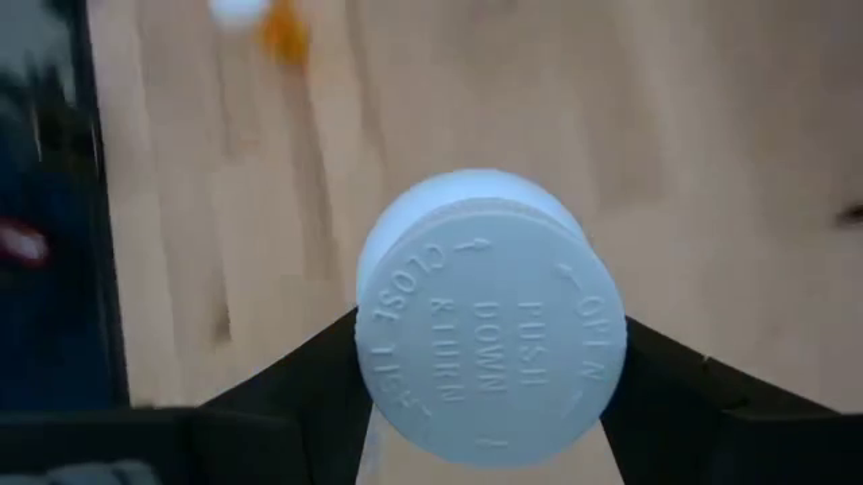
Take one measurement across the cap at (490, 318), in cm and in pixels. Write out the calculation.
Physical size ~ 5.0 cm
Edges: (356, 318), (625, 318)
Size in the image = 625 - 356 = 269 px
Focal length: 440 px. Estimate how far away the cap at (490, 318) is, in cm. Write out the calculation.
Depth = focal length * physical size / size in the image = 440 * 5.0 / 269 = 8.2 cm
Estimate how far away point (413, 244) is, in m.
0.078
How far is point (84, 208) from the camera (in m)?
0.356
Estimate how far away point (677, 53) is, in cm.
30.8
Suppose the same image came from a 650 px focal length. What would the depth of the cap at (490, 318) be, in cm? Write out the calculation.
Depth = focal length * physical size / size in the image = 650 * 5.0 / 269 = 12.1 cm
